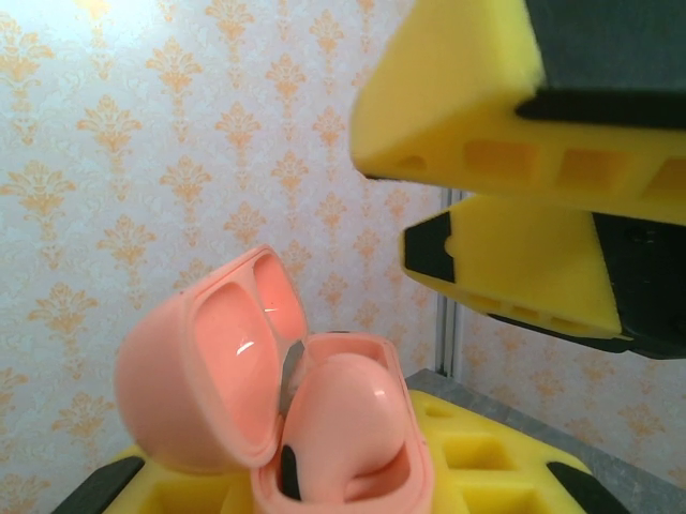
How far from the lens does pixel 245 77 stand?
51.0cm

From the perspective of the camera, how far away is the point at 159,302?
0.493m

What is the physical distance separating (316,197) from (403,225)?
0.198 metres

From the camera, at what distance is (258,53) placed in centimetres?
51.5

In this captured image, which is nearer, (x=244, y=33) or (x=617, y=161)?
(x=617, y=161)

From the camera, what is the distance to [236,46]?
1.626ft

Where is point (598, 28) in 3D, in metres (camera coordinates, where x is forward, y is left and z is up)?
(0.044, -0.028, 0.024)

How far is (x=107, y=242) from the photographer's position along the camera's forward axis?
0.446 meters

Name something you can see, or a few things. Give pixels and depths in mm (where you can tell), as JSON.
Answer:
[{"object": "open coral charging case", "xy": [204, 375]}, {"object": "coral earbud", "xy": [345, 412], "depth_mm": 58}]

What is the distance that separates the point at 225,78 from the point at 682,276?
49.7 cm

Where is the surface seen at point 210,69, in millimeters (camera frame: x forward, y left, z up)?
(481, 146, 217)

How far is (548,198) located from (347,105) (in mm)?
591

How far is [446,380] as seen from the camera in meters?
0.805

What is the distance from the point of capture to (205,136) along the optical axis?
491mm

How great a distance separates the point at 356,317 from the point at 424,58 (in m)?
0.659

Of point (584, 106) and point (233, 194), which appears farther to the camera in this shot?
point (233, 194)

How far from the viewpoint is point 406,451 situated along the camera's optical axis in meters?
0.058

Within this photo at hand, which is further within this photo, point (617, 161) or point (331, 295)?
point (331, 295)
